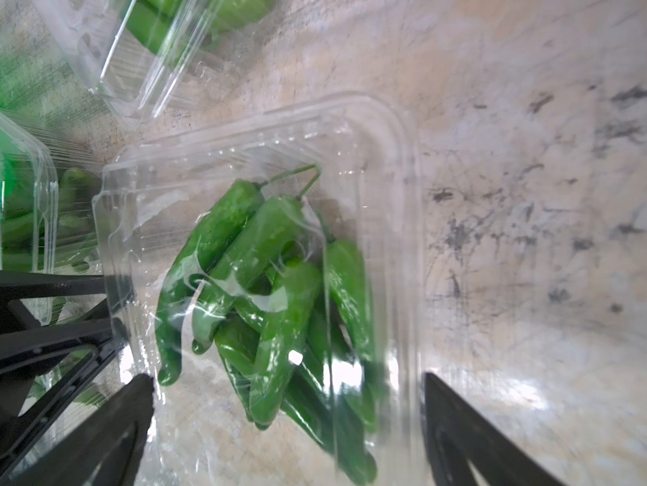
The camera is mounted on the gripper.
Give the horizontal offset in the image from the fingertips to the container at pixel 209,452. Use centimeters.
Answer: Approximately 6.1 cm to the left.
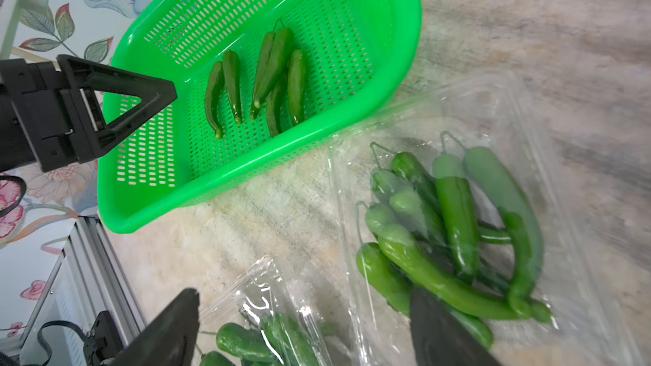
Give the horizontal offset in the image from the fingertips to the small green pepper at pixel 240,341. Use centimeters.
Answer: Approximately 5.2 cm to the left.
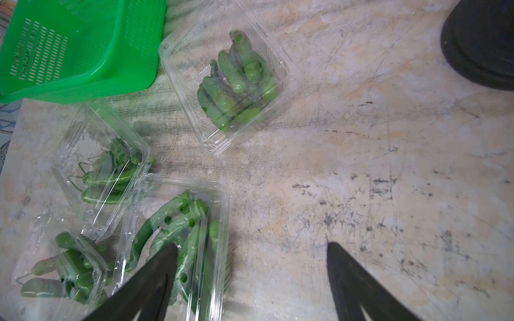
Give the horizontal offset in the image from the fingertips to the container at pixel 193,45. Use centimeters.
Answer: Approximately 10.8 cm to the left.
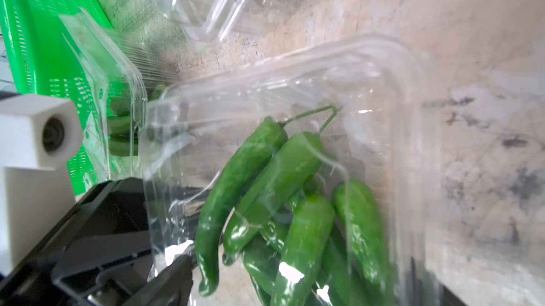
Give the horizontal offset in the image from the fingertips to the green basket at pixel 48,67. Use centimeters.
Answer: Approximately 27.1 cm to the left.
